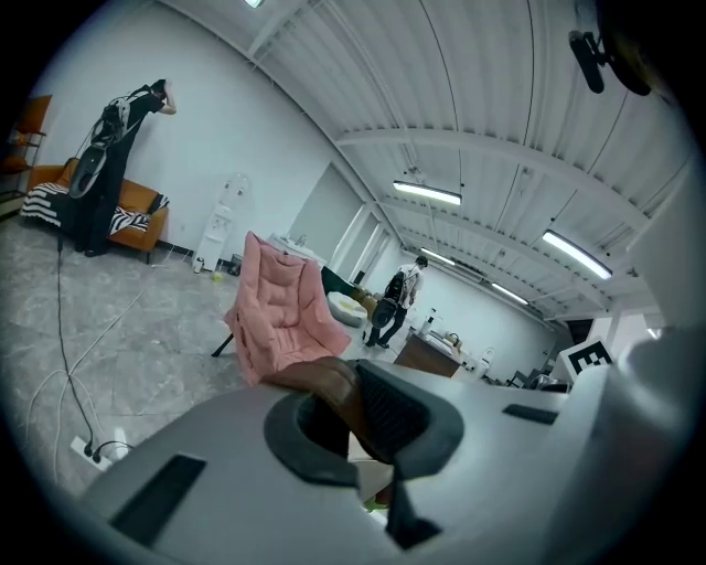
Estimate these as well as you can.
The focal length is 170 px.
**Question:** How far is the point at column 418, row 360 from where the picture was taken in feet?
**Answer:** 4.1ft

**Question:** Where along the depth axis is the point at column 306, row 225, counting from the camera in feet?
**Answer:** 10.0ft

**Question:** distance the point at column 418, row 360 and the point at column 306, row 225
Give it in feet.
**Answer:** 9.4ft

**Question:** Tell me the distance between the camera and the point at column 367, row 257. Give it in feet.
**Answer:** 16.4ft

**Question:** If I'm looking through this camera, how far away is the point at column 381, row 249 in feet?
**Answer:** 17.5ft

